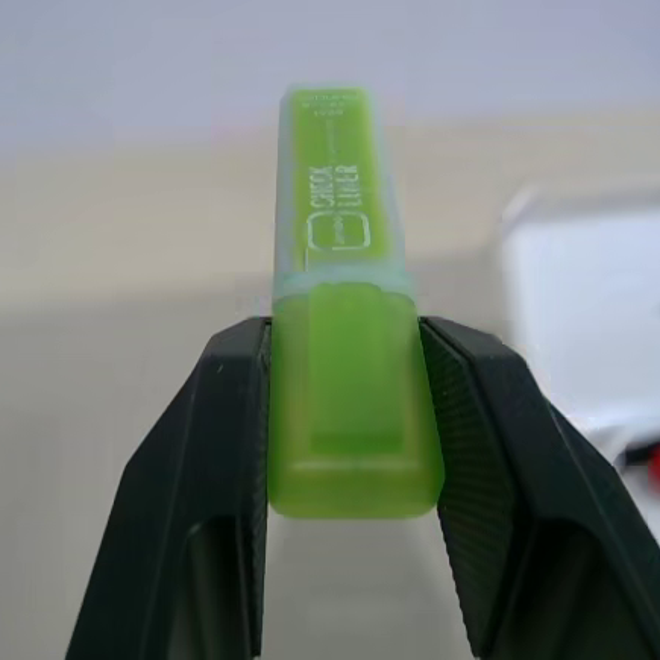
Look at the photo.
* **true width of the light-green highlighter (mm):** 24
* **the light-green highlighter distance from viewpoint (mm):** 89
